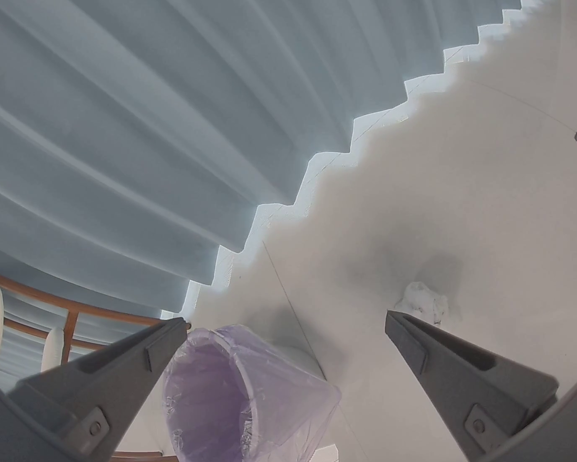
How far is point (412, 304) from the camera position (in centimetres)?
32.2

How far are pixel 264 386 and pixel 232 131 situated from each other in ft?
1.408

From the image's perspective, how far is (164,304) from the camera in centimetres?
67.4

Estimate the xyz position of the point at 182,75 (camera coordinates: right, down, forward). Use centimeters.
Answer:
(-18.6, -26.6, 29.4)

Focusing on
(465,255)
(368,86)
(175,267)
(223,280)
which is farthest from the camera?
(223,280)

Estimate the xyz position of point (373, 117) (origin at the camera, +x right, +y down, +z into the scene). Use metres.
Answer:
(0.253, -0.334, 0.564)

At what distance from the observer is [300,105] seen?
42.6 centimetres

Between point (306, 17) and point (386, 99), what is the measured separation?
0.295m

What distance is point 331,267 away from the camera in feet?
1.616

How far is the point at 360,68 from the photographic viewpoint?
0.417 metres

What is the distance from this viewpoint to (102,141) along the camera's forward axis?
1.031 ft

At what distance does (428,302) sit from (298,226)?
0.381m

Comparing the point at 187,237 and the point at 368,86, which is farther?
the point at 187,237

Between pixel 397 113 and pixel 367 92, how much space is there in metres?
0.118

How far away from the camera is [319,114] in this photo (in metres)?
0.438

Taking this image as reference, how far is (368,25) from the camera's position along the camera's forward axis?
322 mm

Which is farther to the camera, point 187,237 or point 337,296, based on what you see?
point 187,237

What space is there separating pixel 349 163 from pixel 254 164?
27.2 cm

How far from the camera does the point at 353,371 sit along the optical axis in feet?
1.231

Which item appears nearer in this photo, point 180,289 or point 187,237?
point 187,237

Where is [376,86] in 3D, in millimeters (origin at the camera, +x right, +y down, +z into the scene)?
(224, -361, 453)

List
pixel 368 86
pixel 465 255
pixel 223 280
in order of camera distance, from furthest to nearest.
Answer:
pixel 223 280, pixel 368 86, pixel 465 255

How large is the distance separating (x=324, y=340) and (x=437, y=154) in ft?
1.597
